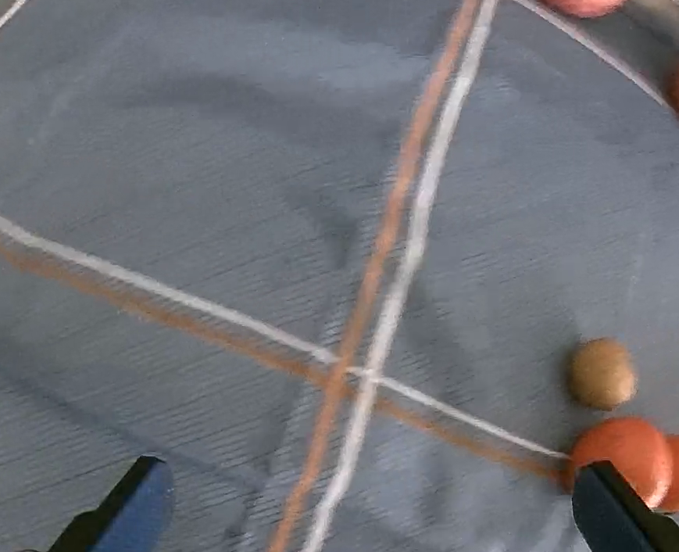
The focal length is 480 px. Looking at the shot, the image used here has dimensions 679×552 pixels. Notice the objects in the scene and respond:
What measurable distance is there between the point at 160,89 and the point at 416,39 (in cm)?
11.0

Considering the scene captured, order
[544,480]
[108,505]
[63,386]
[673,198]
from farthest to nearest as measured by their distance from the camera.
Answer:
[673,198] > [544,480] > [63,386] > [108,505]

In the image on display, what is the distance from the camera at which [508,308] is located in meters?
0.17

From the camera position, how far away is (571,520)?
0.484 ft

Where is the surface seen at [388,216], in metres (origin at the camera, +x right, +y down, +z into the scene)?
(0.017, -0.021, 0.164)

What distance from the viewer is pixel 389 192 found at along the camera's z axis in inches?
6.55

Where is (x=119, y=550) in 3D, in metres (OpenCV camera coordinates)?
(-0.043, 0.051, 0.074)

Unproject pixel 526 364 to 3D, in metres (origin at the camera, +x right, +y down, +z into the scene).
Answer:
(0.066, 0.031, 0.160)

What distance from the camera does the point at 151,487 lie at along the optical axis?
0.298ft

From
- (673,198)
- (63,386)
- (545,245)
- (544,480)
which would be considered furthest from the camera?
(673,198)

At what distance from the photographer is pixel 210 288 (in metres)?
0.14

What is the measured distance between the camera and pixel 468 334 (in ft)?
0.52

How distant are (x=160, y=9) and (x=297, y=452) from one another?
0.579 ft

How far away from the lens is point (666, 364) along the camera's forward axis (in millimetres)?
177

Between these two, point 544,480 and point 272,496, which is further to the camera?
point 544,480

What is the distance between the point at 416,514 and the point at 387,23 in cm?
19.4

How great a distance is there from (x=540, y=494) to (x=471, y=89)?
0.16 metres

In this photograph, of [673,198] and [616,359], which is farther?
[673,198]

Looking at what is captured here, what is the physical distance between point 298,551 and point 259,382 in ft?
0.17

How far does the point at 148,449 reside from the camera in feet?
0.41

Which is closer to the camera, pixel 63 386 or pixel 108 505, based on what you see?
pixel 108 505

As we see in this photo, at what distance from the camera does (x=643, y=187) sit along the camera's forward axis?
0.665 ft

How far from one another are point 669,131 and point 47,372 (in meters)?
0.32
